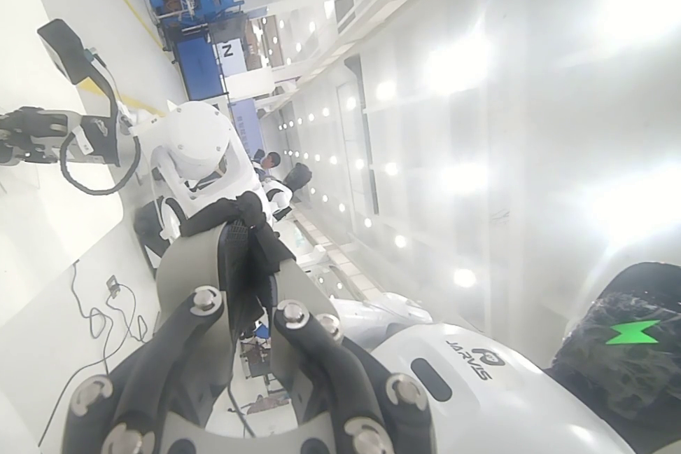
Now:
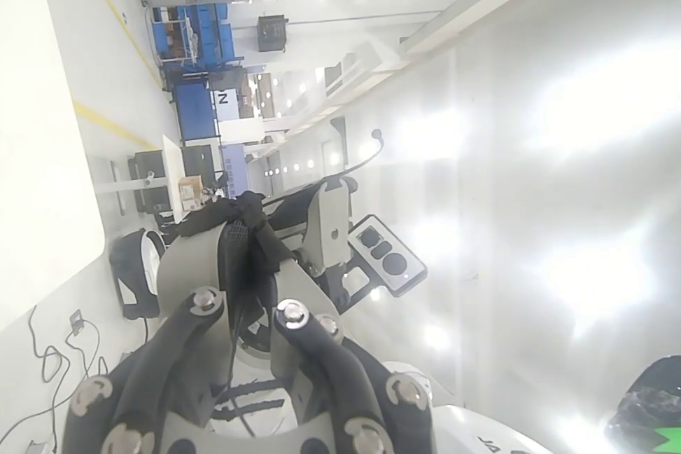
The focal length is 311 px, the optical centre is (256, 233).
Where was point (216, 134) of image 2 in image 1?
[224, 92]
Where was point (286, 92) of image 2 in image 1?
[294, 35]
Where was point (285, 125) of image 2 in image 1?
[295, 73]
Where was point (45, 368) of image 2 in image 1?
[92, 327]
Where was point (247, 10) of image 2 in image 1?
out of view
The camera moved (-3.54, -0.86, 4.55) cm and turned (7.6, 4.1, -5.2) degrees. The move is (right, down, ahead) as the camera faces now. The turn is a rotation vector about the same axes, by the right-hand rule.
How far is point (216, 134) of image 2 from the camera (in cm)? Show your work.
Same point in image 1: (224, 92)
Lens distortion: small
Corrected for the turn = (224, 92) rotated by (-7.6, -4.1, 5.2) degrees = (214, 135)
Disparity in x = 214 - 216 = -2 px, too small to triangulate
Depth by eye: about 595.8 cm
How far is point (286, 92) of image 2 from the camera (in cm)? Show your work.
Same point in image 1: (294, 35)
Lens distortion: small
Corrected for the turn = (294, 35) rotated by (-7.6, -4.1, 5.2) degrees = (284, 93)
Disparity in x = 284 - 286 = -2 px, too small to triangulate
Depth by eye: about 667.0 cm
